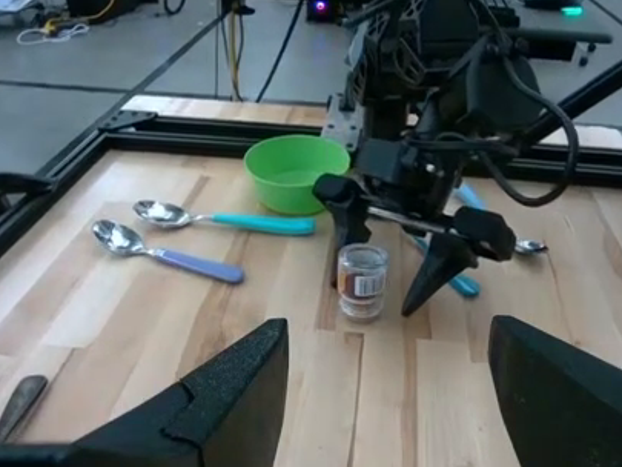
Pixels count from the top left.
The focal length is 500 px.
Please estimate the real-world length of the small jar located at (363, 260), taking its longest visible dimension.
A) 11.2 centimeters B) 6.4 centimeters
B) 6.4 centimeters
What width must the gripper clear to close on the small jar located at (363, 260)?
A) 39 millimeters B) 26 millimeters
A) 39 millimeters
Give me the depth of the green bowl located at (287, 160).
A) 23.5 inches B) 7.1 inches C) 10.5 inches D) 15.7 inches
A) 23.5 inches
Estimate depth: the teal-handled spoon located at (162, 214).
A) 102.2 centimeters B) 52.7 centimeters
B) 52.7 centimeters
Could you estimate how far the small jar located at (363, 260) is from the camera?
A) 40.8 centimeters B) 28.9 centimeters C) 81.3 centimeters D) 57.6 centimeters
A) 40.8 centimeters
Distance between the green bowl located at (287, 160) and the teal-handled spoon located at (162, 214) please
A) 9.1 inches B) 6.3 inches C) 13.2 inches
B) 6.3 inches
